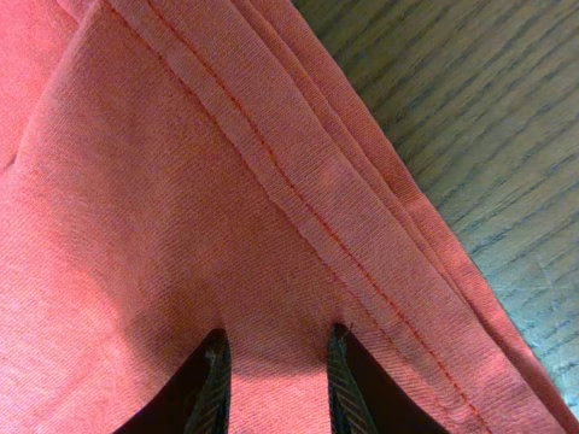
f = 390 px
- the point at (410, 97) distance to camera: 8.2 centimeters
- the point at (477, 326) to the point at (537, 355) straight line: 1.7 centimeters
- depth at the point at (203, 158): 8.6 centimeters
